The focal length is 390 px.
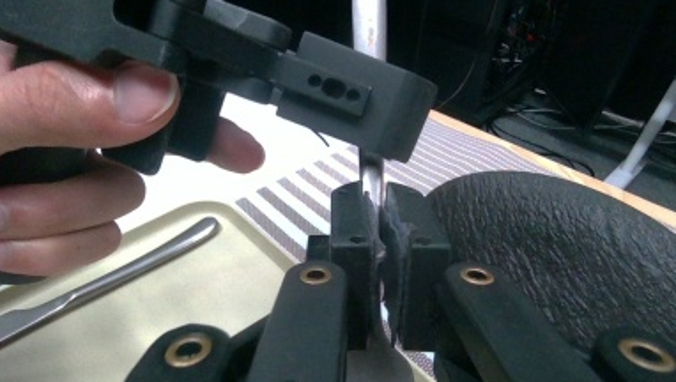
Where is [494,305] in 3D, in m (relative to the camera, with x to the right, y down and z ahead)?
(0.025, 0.018, 0.061)

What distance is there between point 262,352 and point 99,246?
114 mm

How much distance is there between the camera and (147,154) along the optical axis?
11.2 centimetres

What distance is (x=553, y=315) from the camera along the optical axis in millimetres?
246

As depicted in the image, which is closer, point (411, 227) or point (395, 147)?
point (411, 227)

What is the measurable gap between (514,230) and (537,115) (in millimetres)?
1798

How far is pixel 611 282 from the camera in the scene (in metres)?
0.267

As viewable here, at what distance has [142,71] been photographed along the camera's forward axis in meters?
0.094

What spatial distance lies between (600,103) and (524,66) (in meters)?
0.428

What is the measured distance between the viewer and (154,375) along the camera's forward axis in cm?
5.0

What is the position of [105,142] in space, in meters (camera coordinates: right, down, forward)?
(-0.060, -0.013, 0.098)

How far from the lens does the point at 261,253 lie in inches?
11.28

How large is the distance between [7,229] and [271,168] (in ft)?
0.887

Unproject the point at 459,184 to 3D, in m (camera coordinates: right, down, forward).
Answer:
(0.104, -0.005, 0.330)

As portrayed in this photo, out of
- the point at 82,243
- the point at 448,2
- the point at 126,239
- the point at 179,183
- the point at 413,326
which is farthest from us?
the point at 448,2

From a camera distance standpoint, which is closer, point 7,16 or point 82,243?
point 7,16

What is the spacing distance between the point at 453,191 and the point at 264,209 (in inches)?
6.36

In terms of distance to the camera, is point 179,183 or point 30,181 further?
point 179,183

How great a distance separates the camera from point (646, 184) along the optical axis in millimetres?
1450

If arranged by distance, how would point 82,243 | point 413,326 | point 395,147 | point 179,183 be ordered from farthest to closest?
point 179,183, point 82,243, point 395,147, point 413,326

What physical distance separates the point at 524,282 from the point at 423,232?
0.747 feet

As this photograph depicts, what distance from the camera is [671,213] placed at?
0.372 meters

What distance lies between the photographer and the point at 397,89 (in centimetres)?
9.7
